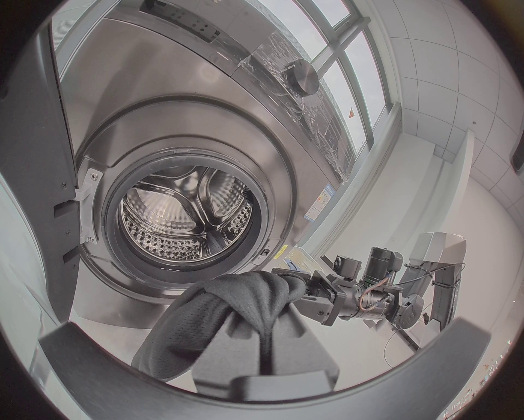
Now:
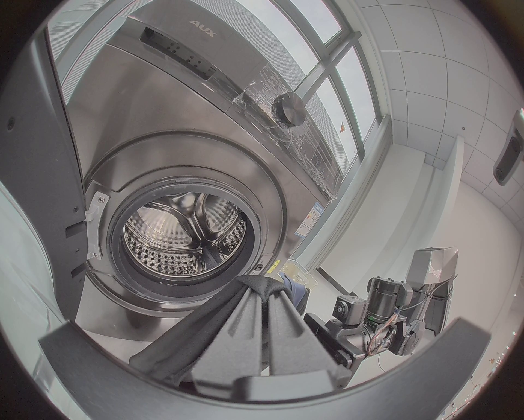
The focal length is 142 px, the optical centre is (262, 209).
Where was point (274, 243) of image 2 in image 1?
[282, 226]
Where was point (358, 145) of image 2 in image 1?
[367, 132]
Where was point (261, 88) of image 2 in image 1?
[270, 52]
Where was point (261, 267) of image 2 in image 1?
[268, 251]
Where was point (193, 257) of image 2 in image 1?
[197, 243]
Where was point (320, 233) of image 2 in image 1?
[326, 221]
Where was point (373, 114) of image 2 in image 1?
[383, 102]
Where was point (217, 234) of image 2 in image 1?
[221, 218]
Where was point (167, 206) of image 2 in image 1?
[170, 189]
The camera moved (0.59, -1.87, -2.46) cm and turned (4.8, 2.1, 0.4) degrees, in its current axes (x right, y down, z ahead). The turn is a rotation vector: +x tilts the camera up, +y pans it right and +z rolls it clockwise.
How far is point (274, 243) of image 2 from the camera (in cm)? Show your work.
In image 1: (282, 226)
Lens distortion: small
With the camera's turn undone = (282, 226) rotated by (-4.8, -2.1, -0.4) degrees = (277, 238)
Disparity in y = 238 - 243 = -5 px, too small to triangulate
Depth ~ 36.7 cm
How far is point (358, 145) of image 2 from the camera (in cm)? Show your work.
In image 1: (367, 132)
Lens distortion: too large to triangulate
Depth ~ 173.4 cm
